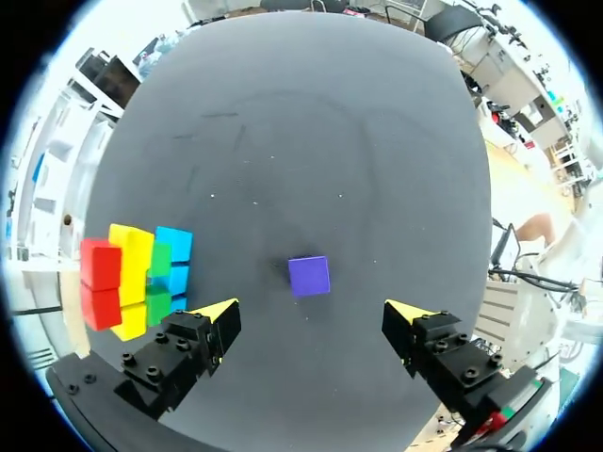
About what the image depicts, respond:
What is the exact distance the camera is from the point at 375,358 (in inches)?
6.66

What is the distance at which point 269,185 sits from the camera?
0.625 feet

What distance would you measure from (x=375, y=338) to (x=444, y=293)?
92mm

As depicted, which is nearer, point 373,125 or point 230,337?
point 230,337

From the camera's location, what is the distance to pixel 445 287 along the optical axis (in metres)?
0.177

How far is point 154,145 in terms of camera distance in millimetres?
201

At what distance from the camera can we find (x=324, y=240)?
0.603 ft

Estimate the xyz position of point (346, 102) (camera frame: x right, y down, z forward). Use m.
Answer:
(0.043, -0.156, 0.203)

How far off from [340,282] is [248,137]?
18.2 cm

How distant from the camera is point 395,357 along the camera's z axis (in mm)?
169

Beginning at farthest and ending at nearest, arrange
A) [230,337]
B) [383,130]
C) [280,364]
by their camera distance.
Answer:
[383,130] → [280,364] → [230,337]

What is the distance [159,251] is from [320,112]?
22.1 cm

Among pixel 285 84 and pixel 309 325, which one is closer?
pixel 309 325

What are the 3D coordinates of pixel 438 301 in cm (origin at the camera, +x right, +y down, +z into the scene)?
(14.0, 7.9, 17.5)

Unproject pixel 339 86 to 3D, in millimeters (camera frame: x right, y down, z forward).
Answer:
(38, -188, 207)

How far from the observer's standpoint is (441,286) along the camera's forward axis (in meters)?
0.177

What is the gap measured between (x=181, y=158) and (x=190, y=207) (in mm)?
70

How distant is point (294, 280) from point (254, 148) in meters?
0.143

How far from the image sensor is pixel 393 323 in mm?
90

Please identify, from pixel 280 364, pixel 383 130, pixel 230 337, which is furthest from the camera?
pixel 383 130

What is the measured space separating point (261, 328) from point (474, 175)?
318 millimetres

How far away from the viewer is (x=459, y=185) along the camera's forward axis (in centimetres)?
19.0
